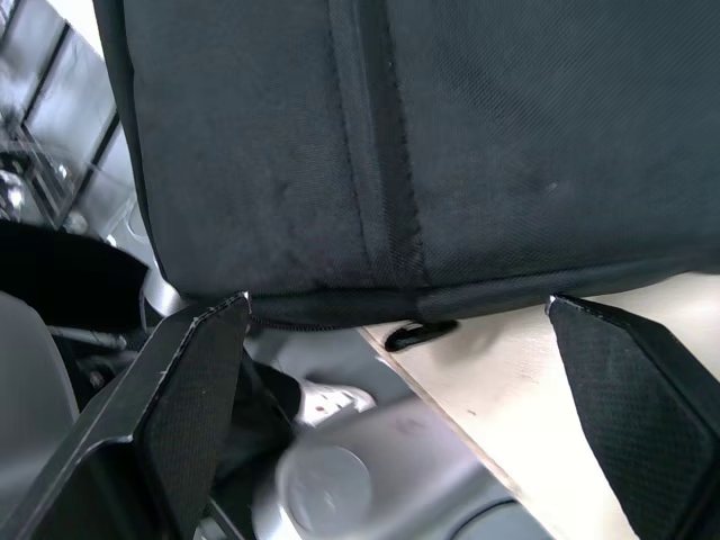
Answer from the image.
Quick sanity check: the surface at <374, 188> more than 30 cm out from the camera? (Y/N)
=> N.
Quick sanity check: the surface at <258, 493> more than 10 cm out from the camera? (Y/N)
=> Y.
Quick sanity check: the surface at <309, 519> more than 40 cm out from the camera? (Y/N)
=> N.
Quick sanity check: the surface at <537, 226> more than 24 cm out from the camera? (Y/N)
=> N.
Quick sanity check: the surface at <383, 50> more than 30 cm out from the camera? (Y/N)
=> N.
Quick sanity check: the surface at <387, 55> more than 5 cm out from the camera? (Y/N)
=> Y.
